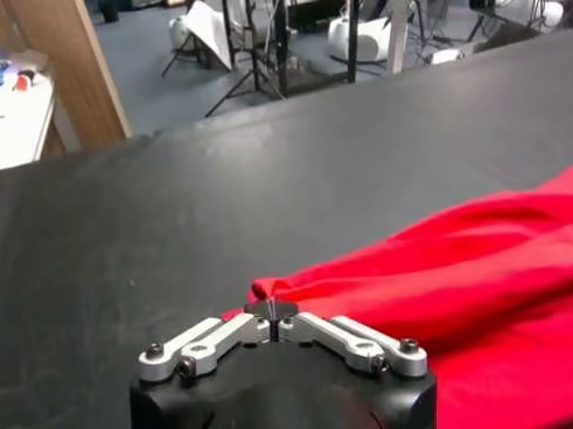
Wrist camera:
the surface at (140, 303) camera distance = 32.6 cm
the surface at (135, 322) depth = 31.1 cm
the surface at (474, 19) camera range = 339.9 cm
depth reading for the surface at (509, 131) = 50.8 cm
